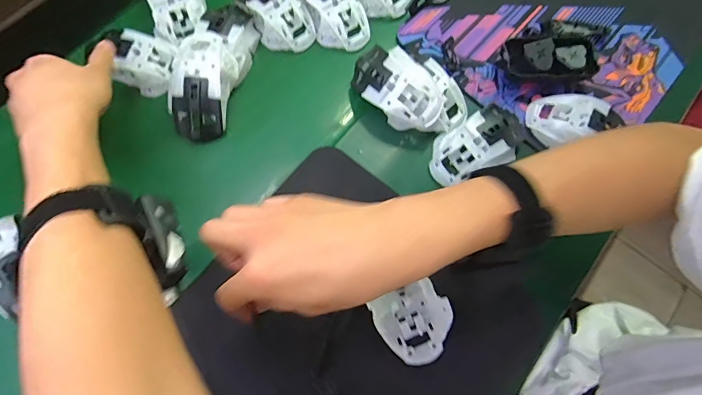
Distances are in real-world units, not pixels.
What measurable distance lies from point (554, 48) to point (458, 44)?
0.11 metres

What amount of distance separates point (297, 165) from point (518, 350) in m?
0.30

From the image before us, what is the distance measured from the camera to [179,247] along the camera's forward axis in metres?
0.30

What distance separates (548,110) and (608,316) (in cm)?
27.6

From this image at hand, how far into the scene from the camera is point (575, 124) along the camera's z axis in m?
0.44

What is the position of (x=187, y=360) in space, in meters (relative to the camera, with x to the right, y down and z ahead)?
(-0.093, 0.093, 0.228)

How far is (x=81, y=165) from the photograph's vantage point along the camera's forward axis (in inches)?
10.25

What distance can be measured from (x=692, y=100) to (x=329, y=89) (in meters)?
0.92

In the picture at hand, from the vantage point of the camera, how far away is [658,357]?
1.111 feet

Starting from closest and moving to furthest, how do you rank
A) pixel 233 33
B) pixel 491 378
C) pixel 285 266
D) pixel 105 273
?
pixel 105 273
pixel 285 266
pixel 491 378
pixel 233 33

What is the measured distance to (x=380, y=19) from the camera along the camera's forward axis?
517 millimetres

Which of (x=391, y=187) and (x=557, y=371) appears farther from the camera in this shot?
(x=557, y=371)

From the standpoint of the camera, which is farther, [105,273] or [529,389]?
[529,389]

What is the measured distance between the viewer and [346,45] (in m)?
0.49

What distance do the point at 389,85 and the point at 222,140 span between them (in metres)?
0.19

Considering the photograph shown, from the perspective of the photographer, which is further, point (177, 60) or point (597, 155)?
point (177, 60)

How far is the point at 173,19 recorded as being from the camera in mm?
478

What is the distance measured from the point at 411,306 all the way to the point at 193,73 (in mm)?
328

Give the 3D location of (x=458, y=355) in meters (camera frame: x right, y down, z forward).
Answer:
(0.114, 0.168, 0.425)

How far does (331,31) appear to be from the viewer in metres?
0.48

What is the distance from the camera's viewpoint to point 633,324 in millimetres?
502

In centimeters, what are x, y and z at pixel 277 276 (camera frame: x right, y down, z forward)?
(-4.7, 5.0, 25.4)

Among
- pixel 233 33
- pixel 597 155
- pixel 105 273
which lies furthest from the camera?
pixel 233 33
